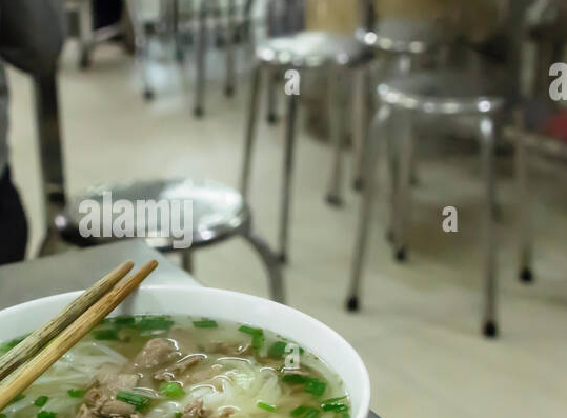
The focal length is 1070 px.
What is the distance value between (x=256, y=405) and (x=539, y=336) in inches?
94.7

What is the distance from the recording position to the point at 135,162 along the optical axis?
4.49 meters

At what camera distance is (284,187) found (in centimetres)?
355

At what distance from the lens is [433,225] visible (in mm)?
3885

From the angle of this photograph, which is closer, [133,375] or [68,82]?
[133,375]

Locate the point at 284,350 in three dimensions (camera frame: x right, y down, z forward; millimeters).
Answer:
(0, 112, 852)

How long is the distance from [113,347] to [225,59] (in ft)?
17.3

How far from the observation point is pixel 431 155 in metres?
4.61

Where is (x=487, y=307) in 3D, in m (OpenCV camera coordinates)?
(0.56, 0.28, 3.06)

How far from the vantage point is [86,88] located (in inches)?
219

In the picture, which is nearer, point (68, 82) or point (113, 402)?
point (113, 402)

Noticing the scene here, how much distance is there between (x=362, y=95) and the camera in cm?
407

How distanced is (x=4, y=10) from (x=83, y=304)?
4.47ft

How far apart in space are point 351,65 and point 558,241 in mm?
948

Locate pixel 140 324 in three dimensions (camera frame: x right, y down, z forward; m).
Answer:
(-0.12, 0.10, 0.91)

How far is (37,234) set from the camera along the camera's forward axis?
147 inches

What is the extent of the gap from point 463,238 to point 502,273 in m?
0.31

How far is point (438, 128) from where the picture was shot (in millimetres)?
4589

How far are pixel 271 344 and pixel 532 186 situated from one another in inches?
138

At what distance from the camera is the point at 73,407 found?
31.1 inches
